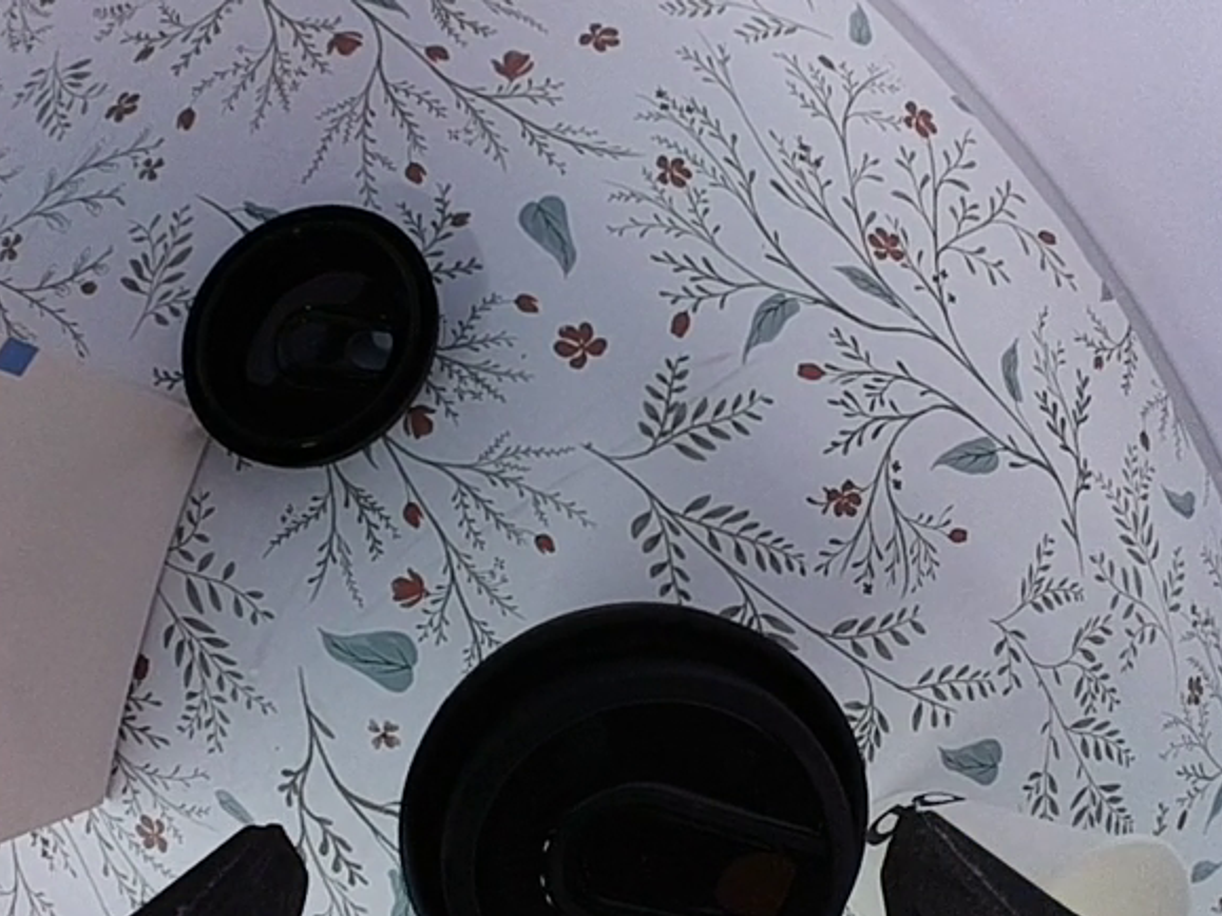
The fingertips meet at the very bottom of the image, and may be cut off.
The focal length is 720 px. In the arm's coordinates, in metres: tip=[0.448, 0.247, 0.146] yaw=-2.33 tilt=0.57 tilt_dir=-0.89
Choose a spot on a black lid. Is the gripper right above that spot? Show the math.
Black lid: pixel (634, 800)
Going straight down, the gripper lands at: (580, 834)
Gap right in the image ≈ 0.009 m
Gap up in the image ≈ 0.005 m
Image right, in the arm's axes = (cos(yaw), sin(yaw)) = (cos(-2.33), sin(-2.33)) = (-0.688, -0.725)
Image up, in the arm's axes = (-sin(yaw), cos(yaw)) = (0.725, -0.688)
Move = gap right · image right + gap up · image up = 0.009 · (-0.688, -0.725) + 0.005 · (0.725, -0.688) = (-0.003, -0.010) m
Goal = tip + move = (0.448, 0.247) + (-0.003, -0.010) = (0.445, 0.237) m
Length of the move = √((-0.003)² + (-0.010)²) = 0.010 m
Lined up (within 0.02 m)? 0.010 < 0.02, so yes
